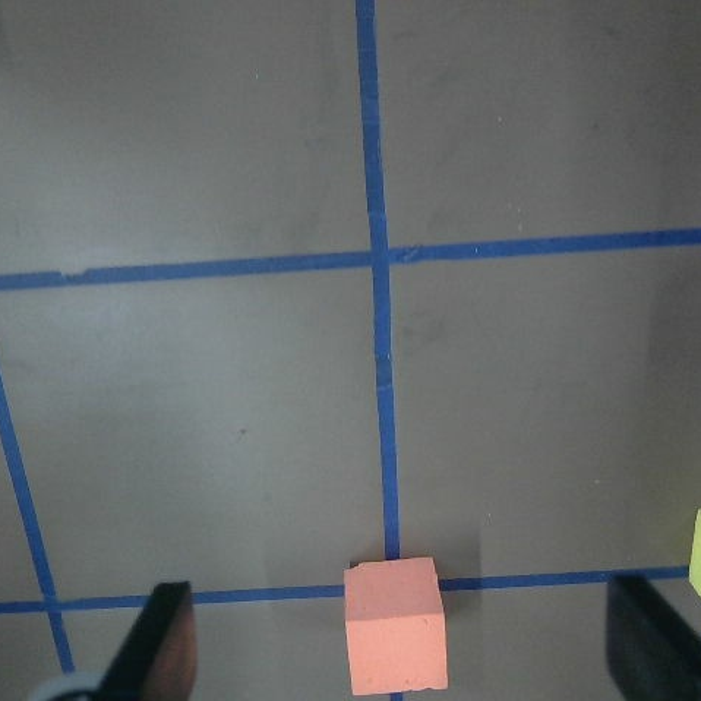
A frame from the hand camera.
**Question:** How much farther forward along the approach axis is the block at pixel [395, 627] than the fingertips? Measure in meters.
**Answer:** 0.247 meters

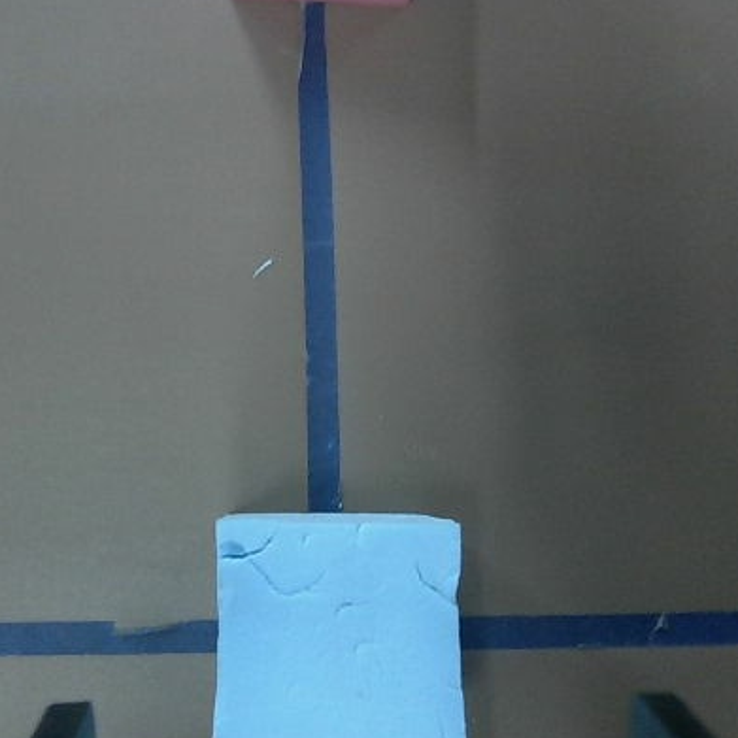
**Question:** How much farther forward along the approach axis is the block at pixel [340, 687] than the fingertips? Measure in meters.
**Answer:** 0.045 meters

